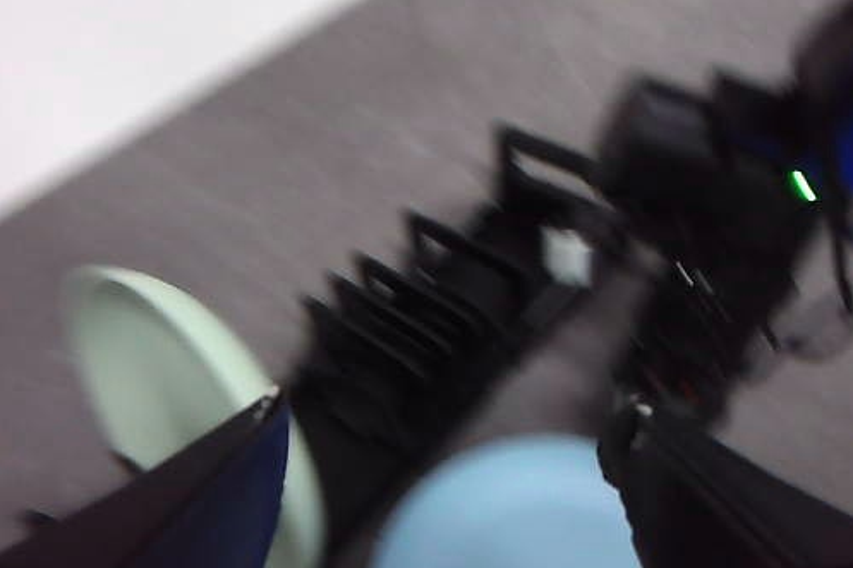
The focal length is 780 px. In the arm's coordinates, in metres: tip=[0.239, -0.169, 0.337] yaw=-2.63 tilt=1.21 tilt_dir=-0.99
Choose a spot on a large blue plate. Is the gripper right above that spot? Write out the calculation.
Large blue plate: pixel (515, 565)
Where the gripper would land: below the picture
Gap right in the picture ≈ -0.024 m
Gap up in the picture ≈ 0.136 m
Picture right, in the arm's axes = (cos(yaw), sin(yaw)) = (cos(-2.63), sin(-2.63)) = (-0.872, -0.490)
Picture up, in the arm's axes = (-sin(yaw), cos(yaw)) = (0.490, -0.872)
Move = gap right × picture right + gap up × picture up = -0.024 × (-0.872, -0.490) + 0.136 × (0.490, -0.872) = (0.088, -0.107) m
Target = tip + move = (0.239, -0.169) + (0.088, -0.107) = (0.327, -0.276) m
Length of the move = √(0.088² + (-0.107)²) = 0.139 m
Lined up (within 0.02 m)? 0.139 ≥ 0.02, so no
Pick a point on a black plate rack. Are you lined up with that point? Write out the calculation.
Black plate rack: pixel (438, 308)
Where the gripper would land: below the picture
Gap right in the picture ≈ -0.052 m
Gap up in the picture ≈ 0.264 m
Picture right, in the arm's axes = (cos(yaw), sin(yaw)) = (cos(-2.63), sin(-2.63)) = (-0.872, -0.490)
Picture up, in the arm's axes = (-sin(yaw), cos(yaw)) = (0.490, -0.872)
Move = gap right × picture right + gap up × picture up = -0.052 × (-0.872, -0.490) + 0.264 × (0.490, -0.872) = (0.175, -0.205) m
Target = tip + move = (0.239, -0.169) + (0.175, -0.205) = (0.414, -0.374) m
Length of the move = √(0.175² + (-0.205)²) = 0.270 m
Lined up (within 0.02 m)? 0.270 ≥ 0.02, so no
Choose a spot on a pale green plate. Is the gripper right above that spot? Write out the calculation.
Pale green plate: pixel (165, 376)
Where the gripper would land: below the picture
Gap right in the picture ≈ -0.204 m
Gap up in the picture ≈ 0.207 m
Picture right, in the arm's axes = (cos(yaw), sin(yaw)) = (cos(-2.63), sin(-2.63)) = (-0.872, -0.490)
Picture up, in the arm's axes = (-sin(yaw), cos(yaw)) = (0.490, -0.872)
Move = gap right × picture right + gap up × picture up = -0.204 × (-0.872, -0.490) + 0.207 × (0.490, -0.872) = (0.279, -0.081) m
Target = tip + move = (0.239, -0.169) + (0.279, -0.081) = (0.518, -0.250) m
Length of the move = √(0.279² + (-0.081)²) = 0.291 m
Lined up (within 0.02 m)? 0.291 ≥ 0.02, so no
